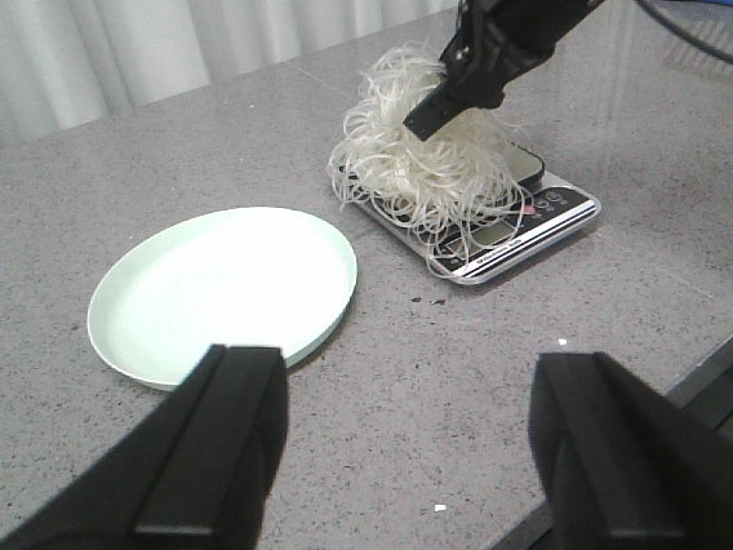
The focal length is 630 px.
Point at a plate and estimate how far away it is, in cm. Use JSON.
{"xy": [241, 275], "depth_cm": 47.5}
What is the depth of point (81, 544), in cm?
6.7
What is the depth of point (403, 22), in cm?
93.4
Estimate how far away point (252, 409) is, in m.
0.093
